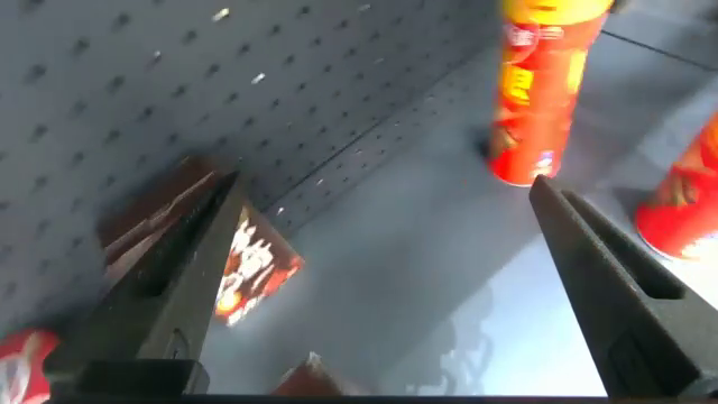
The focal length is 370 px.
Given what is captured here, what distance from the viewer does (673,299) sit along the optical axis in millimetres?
77

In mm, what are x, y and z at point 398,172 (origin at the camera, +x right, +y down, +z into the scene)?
(46, -37, 408)

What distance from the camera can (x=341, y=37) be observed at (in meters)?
0.293

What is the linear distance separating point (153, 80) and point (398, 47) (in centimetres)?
20.3

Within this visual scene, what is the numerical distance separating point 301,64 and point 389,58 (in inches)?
3.55

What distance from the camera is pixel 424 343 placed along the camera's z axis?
0.303m

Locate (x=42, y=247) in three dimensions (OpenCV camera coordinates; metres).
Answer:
(-0.212, 0.028, 0.250)

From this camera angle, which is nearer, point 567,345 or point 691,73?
point 567,345

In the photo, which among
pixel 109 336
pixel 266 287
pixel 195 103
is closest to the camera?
pixel 109 336

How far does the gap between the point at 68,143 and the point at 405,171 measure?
0.291m

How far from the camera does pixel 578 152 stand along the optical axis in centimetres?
36.8

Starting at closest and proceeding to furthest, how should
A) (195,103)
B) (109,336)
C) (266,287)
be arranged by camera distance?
(109,336), (195,103), (266,287)

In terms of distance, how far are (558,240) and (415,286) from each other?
0.234 metres

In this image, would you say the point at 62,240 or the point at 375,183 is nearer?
the point at 62,240

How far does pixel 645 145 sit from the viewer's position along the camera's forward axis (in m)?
0.356

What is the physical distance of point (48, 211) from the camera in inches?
9.41

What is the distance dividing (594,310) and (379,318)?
0.248 m

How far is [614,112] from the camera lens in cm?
38.4

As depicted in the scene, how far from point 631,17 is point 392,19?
13.82 inches

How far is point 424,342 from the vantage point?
0.304 m

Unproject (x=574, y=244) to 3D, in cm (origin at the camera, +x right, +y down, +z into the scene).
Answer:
(5.8, 1.0, 9.8)

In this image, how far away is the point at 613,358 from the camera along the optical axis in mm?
83
